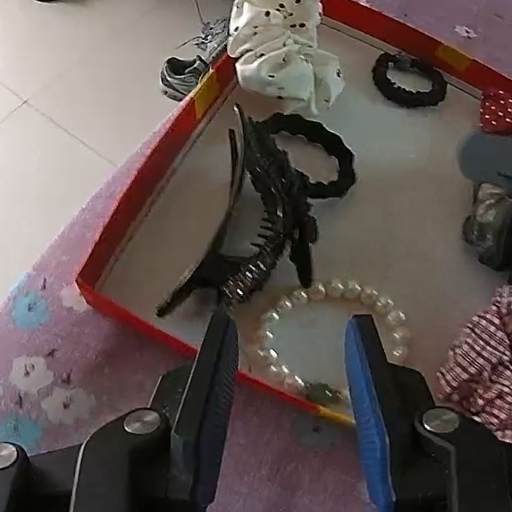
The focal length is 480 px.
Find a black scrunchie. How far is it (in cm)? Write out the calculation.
Location: (403, 62)
Endpoints: (373, 66), (444, 98)
Apparent size = √((444 - 373)² + (98 - 66)²) = 78 px
Actual size ≈ 5.5 cm
Distance = focal length × actual size / apparent size = 480 × 5.5 / 78 = 33.8 cm
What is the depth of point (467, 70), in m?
0.332
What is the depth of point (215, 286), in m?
0.188
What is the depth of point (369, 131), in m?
0.291
